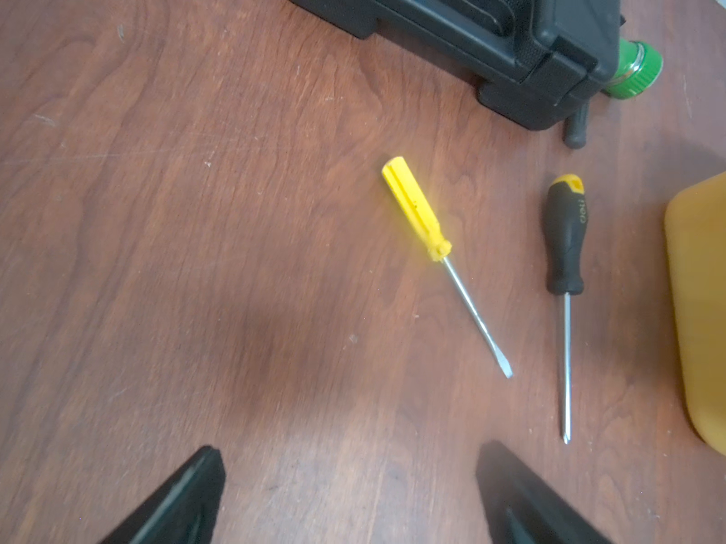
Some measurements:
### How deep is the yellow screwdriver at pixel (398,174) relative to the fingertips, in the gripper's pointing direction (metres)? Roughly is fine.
0.14

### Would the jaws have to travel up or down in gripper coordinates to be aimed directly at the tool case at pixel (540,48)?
up

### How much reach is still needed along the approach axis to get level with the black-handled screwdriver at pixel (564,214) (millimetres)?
162

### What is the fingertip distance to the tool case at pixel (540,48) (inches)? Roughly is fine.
10

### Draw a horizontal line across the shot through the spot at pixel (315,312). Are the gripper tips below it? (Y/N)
Y

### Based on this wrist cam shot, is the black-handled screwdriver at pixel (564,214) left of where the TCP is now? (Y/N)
N

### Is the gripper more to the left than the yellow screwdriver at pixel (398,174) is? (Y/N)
Y

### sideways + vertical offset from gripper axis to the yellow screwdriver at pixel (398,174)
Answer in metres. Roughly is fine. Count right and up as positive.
(0.03, 0.05)

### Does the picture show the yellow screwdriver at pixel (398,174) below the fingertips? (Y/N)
N

